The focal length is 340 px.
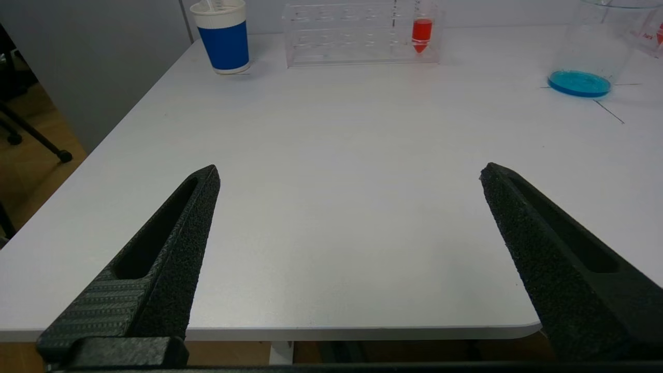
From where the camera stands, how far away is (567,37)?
0.409 metres

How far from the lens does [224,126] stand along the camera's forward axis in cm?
40.8

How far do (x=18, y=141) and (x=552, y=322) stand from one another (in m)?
2.859

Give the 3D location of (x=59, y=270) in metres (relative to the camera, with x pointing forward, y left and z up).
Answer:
(0.258, 0.210, -0.068)

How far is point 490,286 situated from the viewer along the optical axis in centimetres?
23.1

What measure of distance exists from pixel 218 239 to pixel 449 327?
18.4 centimetres

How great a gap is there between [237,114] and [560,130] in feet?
1.241

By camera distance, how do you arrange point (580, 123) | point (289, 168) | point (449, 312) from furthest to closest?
point (580, 123) → point (289, 168) → point (449, 312)

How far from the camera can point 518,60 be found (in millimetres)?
520

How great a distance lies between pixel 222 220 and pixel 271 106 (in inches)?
7.96

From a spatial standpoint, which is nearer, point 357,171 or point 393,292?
point 393,292

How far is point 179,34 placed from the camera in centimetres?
73.5

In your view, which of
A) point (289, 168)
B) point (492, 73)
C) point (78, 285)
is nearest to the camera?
point (78, 285)

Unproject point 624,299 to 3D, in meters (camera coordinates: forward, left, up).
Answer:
(0.067, -0.060, -0.023)

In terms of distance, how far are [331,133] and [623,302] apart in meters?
0.331

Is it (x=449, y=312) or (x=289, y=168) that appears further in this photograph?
(x=289, y=168)

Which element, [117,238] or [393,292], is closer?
[393,292]

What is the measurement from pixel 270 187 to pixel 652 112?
447 mm

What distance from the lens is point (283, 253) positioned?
0.260 meters

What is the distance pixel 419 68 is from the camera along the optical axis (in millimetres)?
512

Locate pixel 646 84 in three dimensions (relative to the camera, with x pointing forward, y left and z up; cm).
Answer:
(43.9, -42.1, 13.2)

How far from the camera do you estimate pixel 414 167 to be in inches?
12.98

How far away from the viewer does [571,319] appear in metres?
0.076
